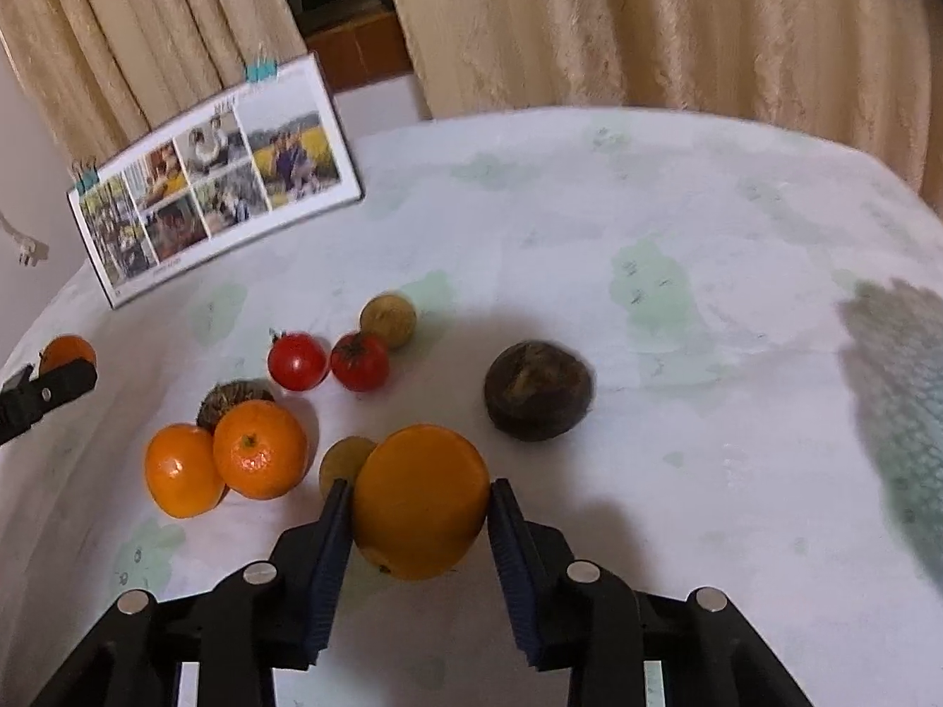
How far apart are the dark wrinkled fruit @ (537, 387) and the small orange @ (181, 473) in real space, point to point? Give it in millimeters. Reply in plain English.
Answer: The vector from the dark wrinkled fruit @ (537, 387) to the small orange @ (181, 473) has a length of 140 millimeters.
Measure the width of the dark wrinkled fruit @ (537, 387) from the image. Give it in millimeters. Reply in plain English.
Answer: To grasp the dark wrinkled fruit @ (537, 387), the gripper must open about 38 millimeters.
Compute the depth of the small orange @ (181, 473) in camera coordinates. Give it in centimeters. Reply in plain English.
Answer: The depth of the small orange @ (181, 473) is 15 centimeters.
